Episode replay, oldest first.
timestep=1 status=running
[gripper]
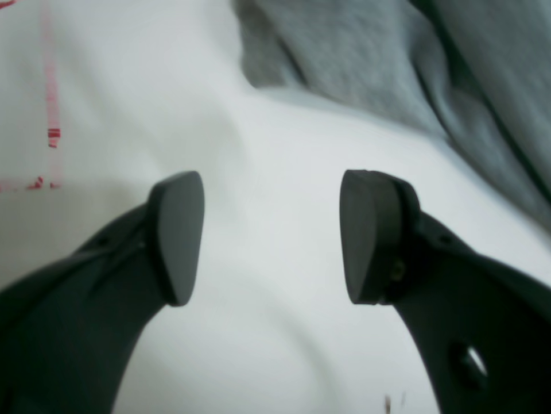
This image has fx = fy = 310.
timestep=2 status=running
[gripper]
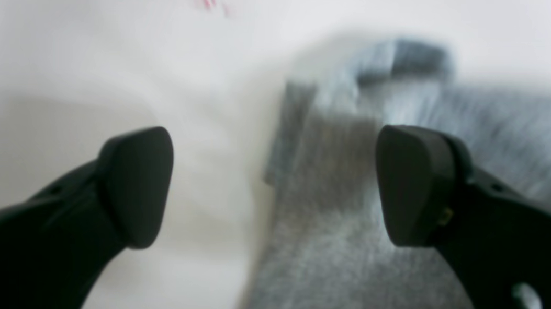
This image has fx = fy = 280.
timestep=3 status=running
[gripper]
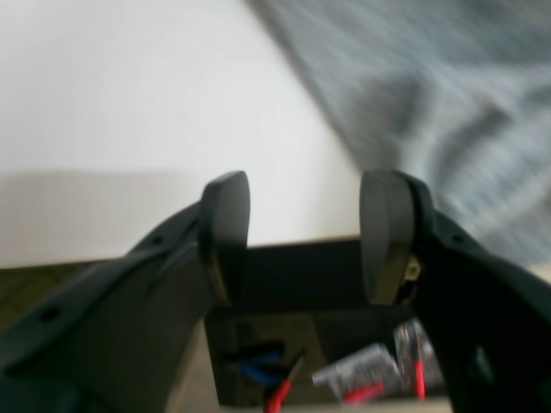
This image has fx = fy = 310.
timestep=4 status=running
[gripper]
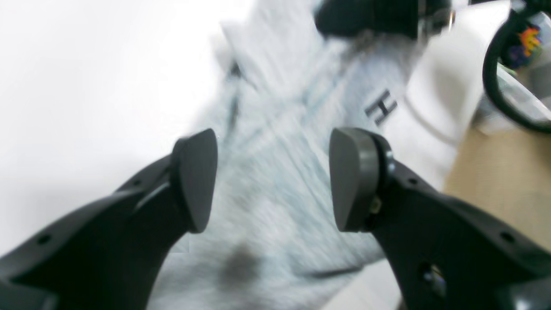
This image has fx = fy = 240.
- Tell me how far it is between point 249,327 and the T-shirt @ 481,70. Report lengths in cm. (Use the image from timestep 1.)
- about 23.9 cm
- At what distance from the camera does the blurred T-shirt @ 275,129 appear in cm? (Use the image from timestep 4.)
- about 23.8 cm
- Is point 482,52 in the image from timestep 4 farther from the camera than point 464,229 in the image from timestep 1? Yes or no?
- yes
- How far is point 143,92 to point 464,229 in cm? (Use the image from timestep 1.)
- about 25.8 cm
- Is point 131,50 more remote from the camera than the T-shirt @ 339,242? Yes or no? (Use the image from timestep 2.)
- yes
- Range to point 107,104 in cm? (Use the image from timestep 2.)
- about 15.3 cm
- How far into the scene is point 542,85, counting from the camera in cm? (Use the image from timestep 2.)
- about 15.2 cm
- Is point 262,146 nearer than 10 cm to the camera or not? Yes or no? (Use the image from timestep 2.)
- no
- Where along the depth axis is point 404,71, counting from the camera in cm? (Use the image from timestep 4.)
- about 26.5 cm
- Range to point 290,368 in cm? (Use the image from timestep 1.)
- about 21.3 cm
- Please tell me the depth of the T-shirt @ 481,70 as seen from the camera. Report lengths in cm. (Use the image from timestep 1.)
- about 21.0 cm
